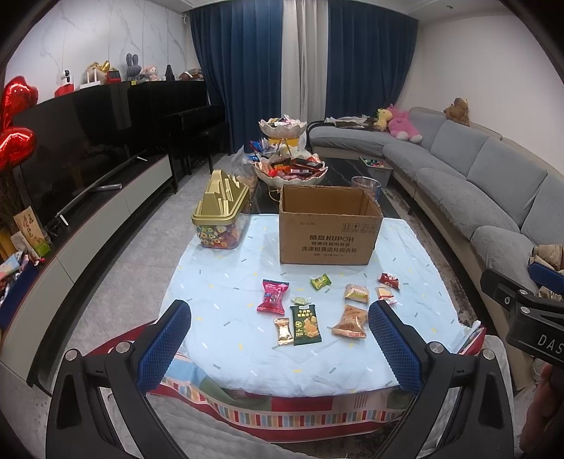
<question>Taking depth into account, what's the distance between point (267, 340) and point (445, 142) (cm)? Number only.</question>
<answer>230.9</answer>
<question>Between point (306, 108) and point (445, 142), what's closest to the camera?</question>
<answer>point (445, 142)</answer>
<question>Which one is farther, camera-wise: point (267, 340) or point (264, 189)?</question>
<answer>point (264, 189)</answer>
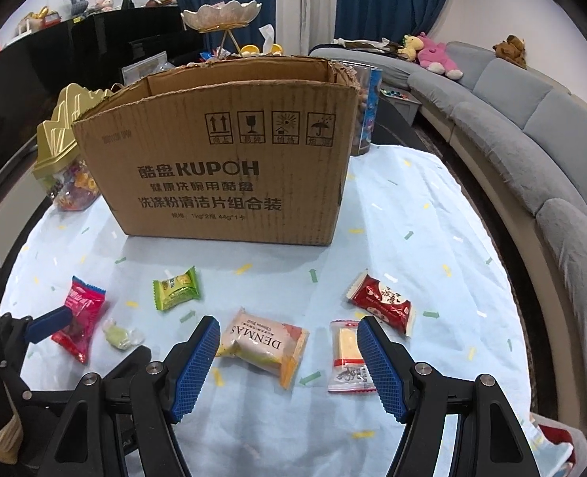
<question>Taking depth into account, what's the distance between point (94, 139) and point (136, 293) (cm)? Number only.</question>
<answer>14.6</answer>
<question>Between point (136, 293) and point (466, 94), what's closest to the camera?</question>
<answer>point (136, 293)</answer>
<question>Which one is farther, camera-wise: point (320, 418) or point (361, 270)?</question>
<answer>point (361, 270)</answer>
